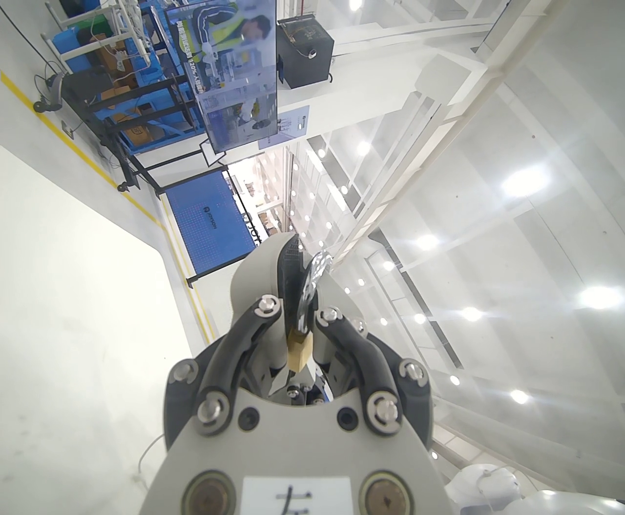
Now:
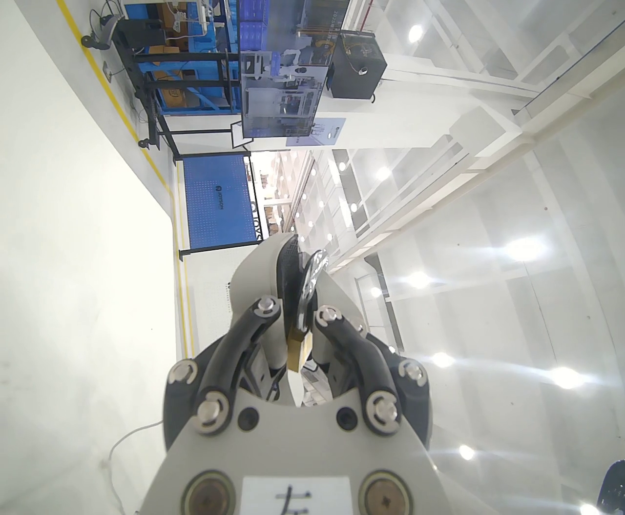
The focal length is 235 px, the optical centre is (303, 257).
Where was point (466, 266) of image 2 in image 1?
[470, 215]
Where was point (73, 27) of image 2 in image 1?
[23, 97]
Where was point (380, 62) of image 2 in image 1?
[326, 40]
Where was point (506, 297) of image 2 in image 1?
[517, 235]
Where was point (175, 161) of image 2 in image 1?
[158, 195]
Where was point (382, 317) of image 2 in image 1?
[401, 289]
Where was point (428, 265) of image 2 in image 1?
[432, 225]
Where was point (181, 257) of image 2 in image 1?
[191, 285]
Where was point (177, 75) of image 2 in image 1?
[135, 112]
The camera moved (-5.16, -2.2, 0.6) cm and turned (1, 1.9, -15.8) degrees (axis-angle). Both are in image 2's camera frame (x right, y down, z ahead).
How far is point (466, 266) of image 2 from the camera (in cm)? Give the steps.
Same point in image 1: (470, 215)
Lens distortion: small
With the camera's turn undone = (470, 215) rotated by (-1, -1.9, 15.8) degrees = (463, 265)
Shift in x = 463 - 466 = -3 px, too small to triangulate
Estimated depth ~ 458.8 cm
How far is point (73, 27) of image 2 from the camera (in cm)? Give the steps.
Same point in image 1: (23, 97)
Lens distortion: too large to triangulate
Estimated depth ~ 120.8 cm
